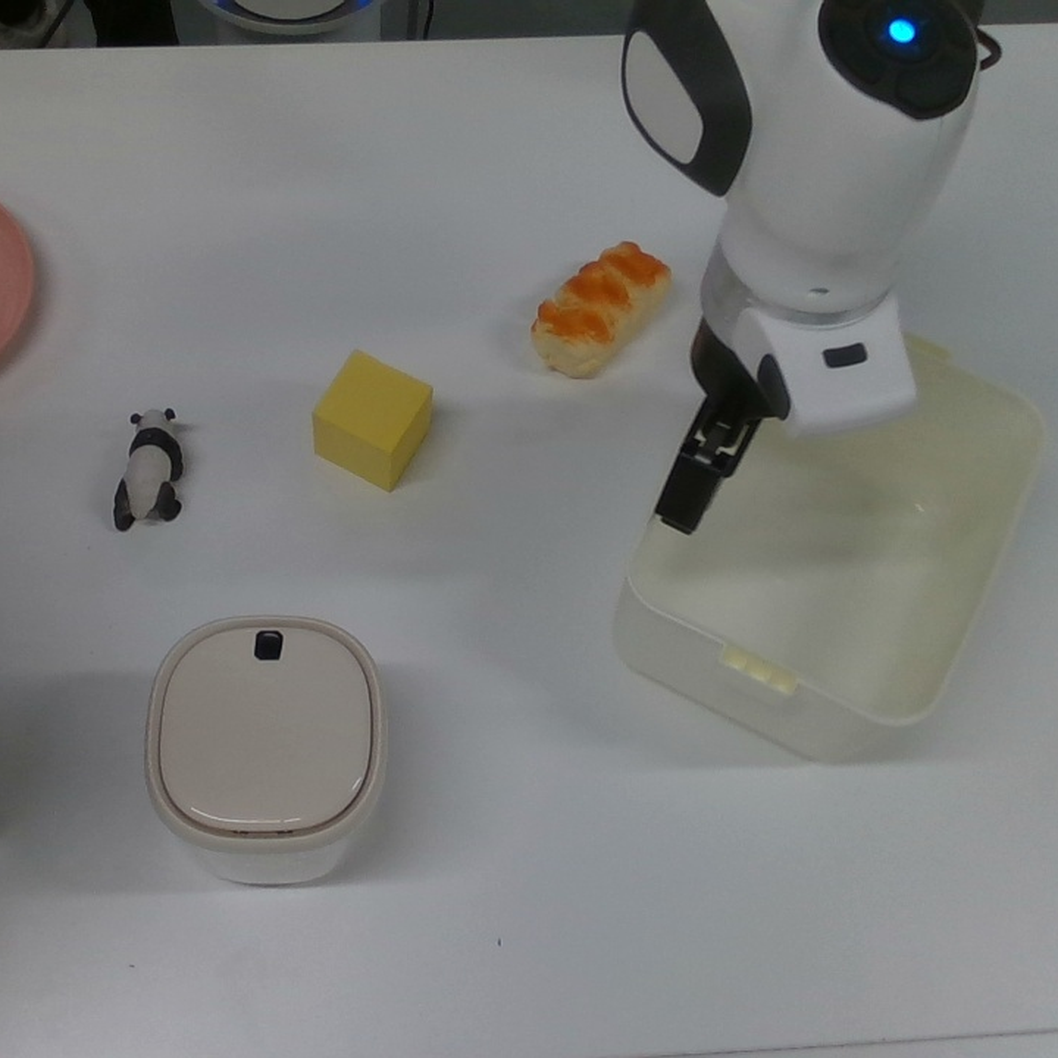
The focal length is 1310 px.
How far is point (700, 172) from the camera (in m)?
0.622
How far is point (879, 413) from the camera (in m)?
0.638
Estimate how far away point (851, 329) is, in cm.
64.0
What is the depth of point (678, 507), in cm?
76.6
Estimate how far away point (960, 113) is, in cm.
54.1
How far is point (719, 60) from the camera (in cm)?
58.8
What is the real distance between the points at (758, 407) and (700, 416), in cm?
5.2
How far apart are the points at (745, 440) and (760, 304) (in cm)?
13.4
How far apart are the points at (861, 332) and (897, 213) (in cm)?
8.1
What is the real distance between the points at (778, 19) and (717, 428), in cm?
24.1
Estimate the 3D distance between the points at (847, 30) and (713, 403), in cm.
23.6
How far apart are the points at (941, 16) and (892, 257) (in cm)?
11.6
